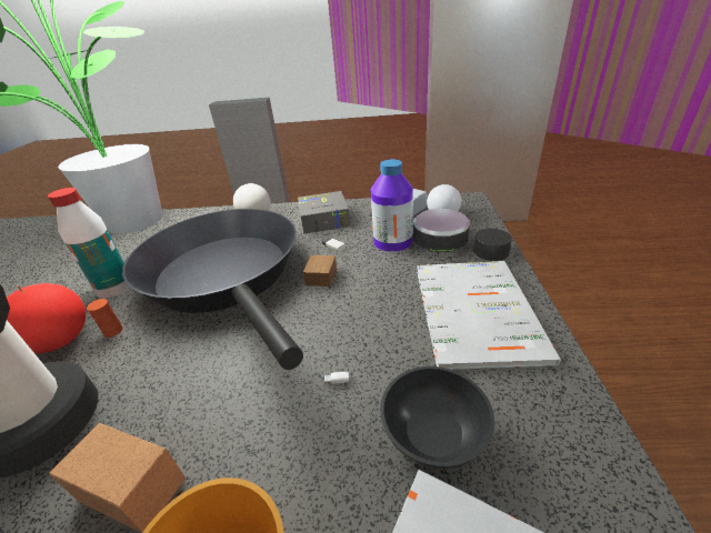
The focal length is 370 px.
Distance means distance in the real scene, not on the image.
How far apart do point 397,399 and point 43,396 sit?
1.035ft

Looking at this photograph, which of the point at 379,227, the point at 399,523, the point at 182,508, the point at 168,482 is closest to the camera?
the point at 182,508

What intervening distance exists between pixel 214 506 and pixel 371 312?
272 millimetres

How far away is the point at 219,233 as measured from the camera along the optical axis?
0.63 metres

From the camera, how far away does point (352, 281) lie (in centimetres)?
50.8

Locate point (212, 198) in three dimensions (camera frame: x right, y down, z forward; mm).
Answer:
(-1056, -505, 2719)

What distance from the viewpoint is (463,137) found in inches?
72.28

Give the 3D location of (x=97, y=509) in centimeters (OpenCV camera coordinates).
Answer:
(-19.7, 18.5, 28.1)

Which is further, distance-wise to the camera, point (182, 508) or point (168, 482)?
point (168, 482)

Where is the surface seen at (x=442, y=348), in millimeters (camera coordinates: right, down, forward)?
(91, 85, 384)

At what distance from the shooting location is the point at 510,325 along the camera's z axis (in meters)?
0.40

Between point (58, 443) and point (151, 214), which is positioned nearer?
point (58, 443)

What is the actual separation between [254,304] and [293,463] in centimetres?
16.0

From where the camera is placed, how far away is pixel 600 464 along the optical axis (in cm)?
28.6

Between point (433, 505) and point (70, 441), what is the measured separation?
32.3 centimetres

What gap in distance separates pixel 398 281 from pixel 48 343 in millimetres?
416

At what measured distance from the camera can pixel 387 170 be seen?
50.8 cm

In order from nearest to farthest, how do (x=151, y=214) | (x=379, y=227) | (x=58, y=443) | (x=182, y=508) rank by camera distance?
1. (x=182, y=508)
2. (x=58, y=443)
3. (x=379, y=227)
4. (x=151, y=214)

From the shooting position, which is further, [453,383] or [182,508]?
[453,383]

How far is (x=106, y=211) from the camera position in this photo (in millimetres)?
652

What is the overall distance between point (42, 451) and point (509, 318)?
0.46 m

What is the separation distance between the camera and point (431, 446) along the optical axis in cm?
30.3

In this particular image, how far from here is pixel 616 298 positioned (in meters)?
1.50
